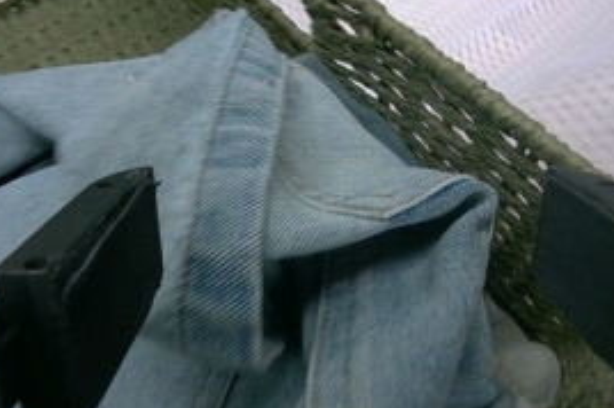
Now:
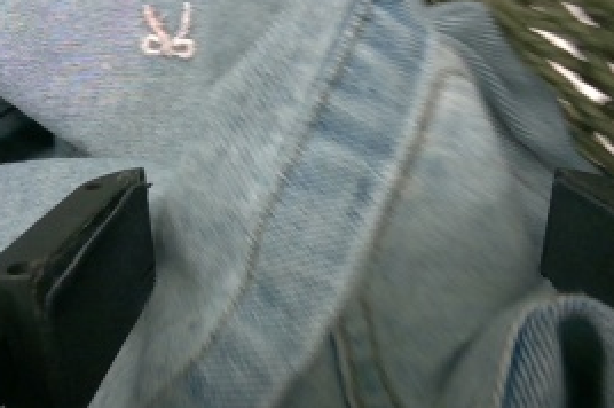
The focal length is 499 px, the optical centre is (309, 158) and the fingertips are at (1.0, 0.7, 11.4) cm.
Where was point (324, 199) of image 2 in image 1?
[238, 150]
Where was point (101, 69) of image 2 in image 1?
[103, 114]
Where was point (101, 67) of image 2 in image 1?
[103, 112]
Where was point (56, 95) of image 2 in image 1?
[74, 129]
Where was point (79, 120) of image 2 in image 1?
[88, 144]
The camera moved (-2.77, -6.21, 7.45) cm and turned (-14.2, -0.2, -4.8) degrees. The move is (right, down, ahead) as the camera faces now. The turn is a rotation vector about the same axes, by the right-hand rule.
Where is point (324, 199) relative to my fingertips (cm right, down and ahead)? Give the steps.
In image 1: (238, 150)
Lens distortion: small
Without the rotation = (238, 150) rotated by (14.2, 0.2, 4.8) degrees = (243, 17)
Shift in y = 17 - 199 = -182 px
Pixels from centre = 17 - 158 = -141 px
Depth = (focal length · move down - pixels from centre · move ahead) / shift = (499 · (-6.21) - (-141) · 7.45) / (-182) = (-3098.79 - (-1050.45)) / (-182) = -2048.34 / (-182) = 11.3 cm
Right of the camera = (x - centre x) · depth / focal length = (324 - 309) · 11.3 / 499 = 0.3 cm
Down from the camera = (y - centre y) · depth / focal length = (199 - 158) · 11.3 / 499 = 0.9 cm
Offset = (right, down, depth) - fingertips = (0.3, 0.9, 11.3) - (1.0, 0.7, 11.4) = (-0.7, 0.2, -0.1) cm
Between the fingers? yes
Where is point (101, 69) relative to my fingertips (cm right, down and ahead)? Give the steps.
In image 1: (103, 114)
Lens distortion: small
Without the rotation = (103, 114) rotated by (14.2, 0.2, 4.8) degrees = (103, -34)
Shift in y = -34 - 69 = -103 px
Pixels from centre = -34 - 158 = -192 px
Depth = (focal length · move down - pixels from centre · move ahead) / shift = (499 · (-6.21) - (-192) · 7.45) / (-103) = (-3098.79 - (-1430.4)) / (-103) = -1668.39 / (-103) = 16.2 cm
Right of the camera = (x - centre x) · depth / focal length = (101 - 309) · 16.2 / 499 = -6.8 cm
Down from the camera = (y - centre y) · depth / focal length = (69 - 158) · 16.2 / 499 = -2.9 cm
Offset = (right, down, depth) - fingertips = (-6.8, -2.9, 16.2) - (1.0, 0.7, 11.4) = (-7.8, -3.6, 4.8) cm
Between the fingers? no
